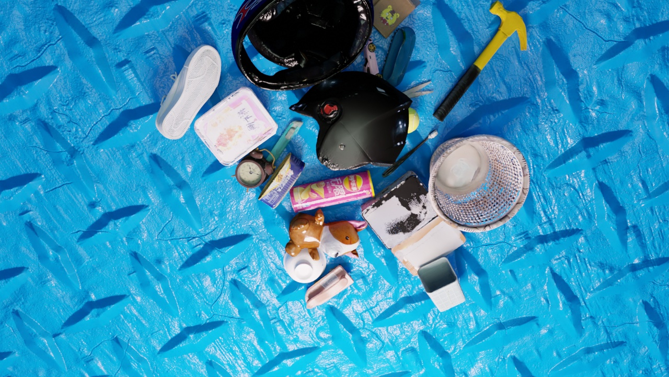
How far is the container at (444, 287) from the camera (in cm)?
129.0
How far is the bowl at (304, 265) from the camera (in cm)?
129.7
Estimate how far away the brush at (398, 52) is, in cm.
113.2
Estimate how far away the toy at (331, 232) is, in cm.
124.6
